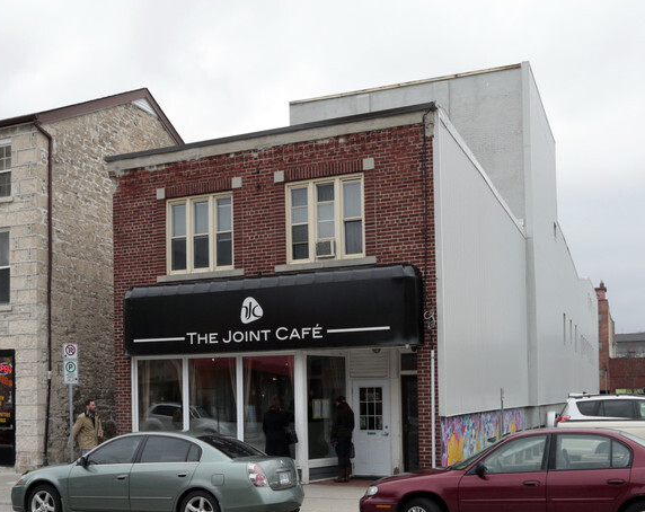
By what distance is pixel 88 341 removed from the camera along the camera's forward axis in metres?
22.7

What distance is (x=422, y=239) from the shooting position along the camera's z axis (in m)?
16.0

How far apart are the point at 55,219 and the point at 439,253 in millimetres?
10578

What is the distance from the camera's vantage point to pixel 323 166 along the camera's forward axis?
17.1 meters

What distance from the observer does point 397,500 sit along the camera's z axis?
10.4 meters

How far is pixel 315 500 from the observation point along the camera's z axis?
1435 cm

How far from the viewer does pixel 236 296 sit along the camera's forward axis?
17.1 m

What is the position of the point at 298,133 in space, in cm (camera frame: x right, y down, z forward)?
(-49, -246, 1742)

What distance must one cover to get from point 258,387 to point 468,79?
15.7 m

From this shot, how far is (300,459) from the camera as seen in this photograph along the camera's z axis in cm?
1660

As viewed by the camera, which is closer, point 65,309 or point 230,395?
point 230,395

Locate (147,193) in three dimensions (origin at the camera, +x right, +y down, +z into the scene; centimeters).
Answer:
(-384, -137, 1907)

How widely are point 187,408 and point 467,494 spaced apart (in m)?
9.13

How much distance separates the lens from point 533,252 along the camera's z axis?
28.9 m

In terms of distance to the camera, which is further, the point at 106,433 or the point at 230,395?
the point at 106,433

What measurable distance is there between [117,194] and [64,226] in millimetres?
3336

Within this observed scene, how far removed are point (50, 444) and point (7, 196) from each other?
6.16 meters

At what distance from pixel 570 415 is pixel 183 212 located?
9.15m

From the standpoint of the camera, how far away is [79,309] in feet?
73.4

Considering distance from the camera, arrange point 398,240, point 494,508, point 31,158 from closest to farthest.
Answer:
1. point 494,508
2. point 398,240
3. point 31,158

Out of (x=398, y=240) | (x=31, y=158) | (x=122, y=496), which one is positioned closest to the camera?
(x=122, y=496)

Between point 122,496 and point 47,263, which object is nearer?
point 122,496

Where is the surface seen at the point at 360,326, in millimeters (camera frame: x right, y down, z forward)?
(693, 1291, 15775)
